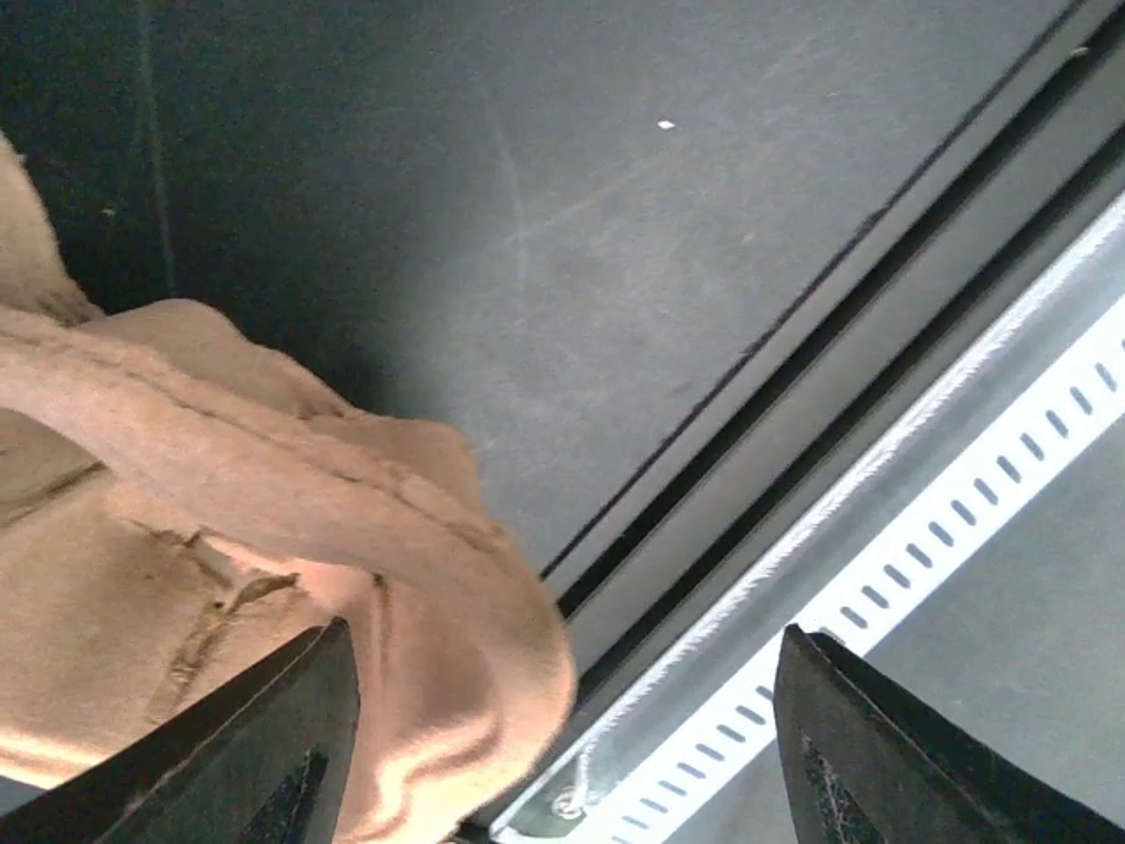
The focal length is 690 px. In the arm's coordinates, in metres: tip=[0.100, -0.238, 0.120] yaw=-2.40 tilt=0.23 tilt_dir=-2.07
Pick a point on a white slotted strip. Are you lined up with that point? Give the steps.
White slotted strip: at (665, 790)
Where the gripper would land: (569, 666)
Offset right in the image ~ 0.063 m
Offset up in the image ~ -0.169 m
Image right, in the arm's axes = (cos(yaw), sin(yaw)) = (cos(-2.40), sin(-2.40)) = (-0.737, -0.675)
Image up, in the arm's axes = (-sin(yaw), cos(yaw)) = (0.675, -0.737)
Move = offset right * image right + offset up * image up = 0.063 * (-0.737, -0.675) + (-0.169) * (0.675, -0.737) = (-0.161, 0.082) m
Goal = tip + move = (0.100, -0.238) + (-0.161, 0.082) = (-0.061, -0.156) m
Distance to move = sqrt((-0.161)**2 + 0.082**2) = 0.181 m
Lined up (within 0.02 m)? 0.181 >= 0.02, so no
